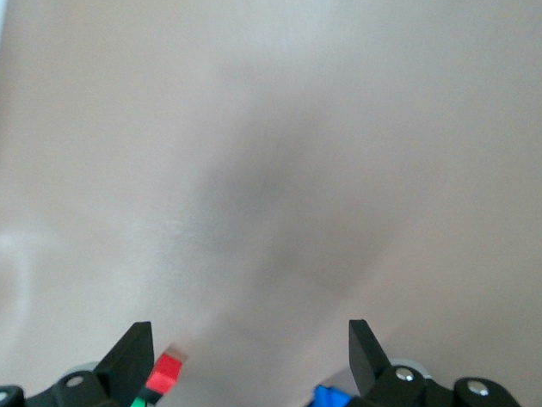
- Can you measure the surface at (411, 79) to the red cube at pixel (168, 372)?
A: 0.279 metres
B: 0.984 metres
C: 1.848 metres
D: 0.524 metres
- D
- Report the depth value at the surface at (305, 153).
A: 1.449 metres
B: 0.941 metres
C: 0.397 metres
D: 0.612 metres
- C
- Estimate the camera's range to the red cube at pixel (168, 372).
A: 0.924 metres
B: 0.508 metres
C: 1.679 metres
- B
- So how far is the surface at (199, 348) from the surface at (255, 329)?
A: 0.052 metres
B: 0.099 metres
- B
- Which one's nearer, the surface at (255, 329) or the surface at (411, 79)?
A: the surface at (255, 329)
B: the surface at (411, 79)
- B
